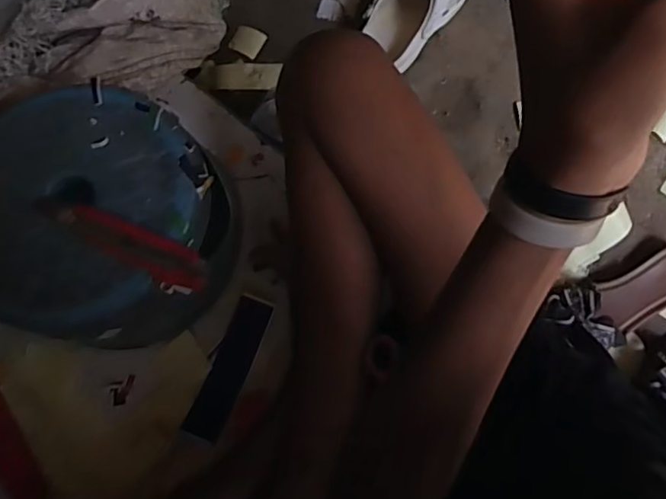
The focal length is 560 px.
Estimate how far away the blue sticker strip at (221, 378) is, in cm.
61.5
